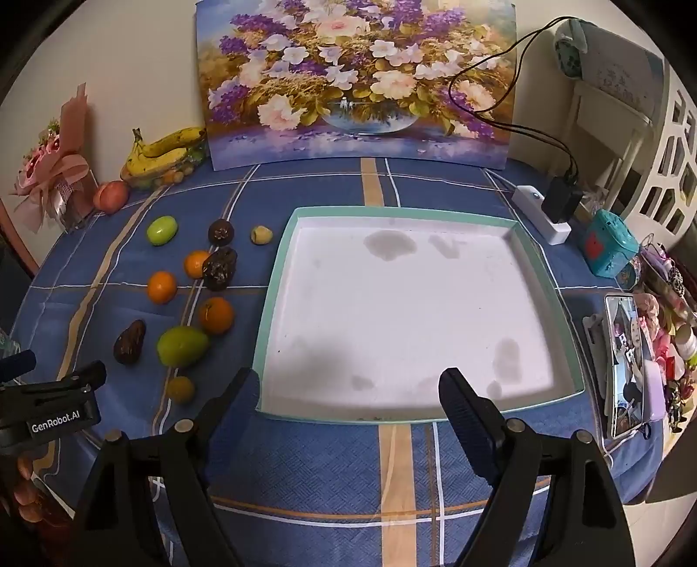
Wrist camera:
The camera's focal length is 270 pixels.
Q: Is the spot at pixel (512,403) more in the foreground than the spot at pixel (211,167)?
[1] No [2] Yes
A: [2] Yes
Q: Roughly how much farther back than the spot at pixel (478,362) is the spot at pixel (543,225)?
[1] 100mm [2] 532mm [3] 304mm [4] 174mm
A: [1] 100mm
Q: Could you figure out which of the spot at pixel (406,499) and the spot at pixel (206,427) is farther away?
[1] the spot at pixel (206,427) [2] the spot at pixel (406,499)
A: [2] the spot at pixel (406,499)
